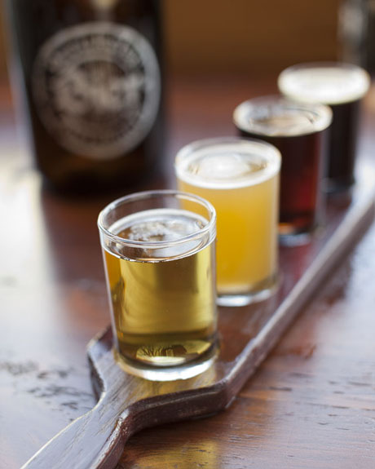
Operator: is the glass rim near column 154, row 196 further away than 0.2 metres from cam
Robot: yep
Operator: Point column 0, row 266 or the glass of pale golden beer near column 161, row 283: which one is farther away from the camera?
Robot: point column 0, row 266
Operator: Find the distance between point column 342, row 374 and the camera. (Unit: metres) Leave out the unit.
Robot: 0.539
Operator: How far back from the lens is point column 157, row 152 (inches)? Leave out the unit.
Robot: 29.3
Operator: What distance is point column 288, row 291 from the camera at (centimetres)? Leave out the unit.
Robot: 58.8
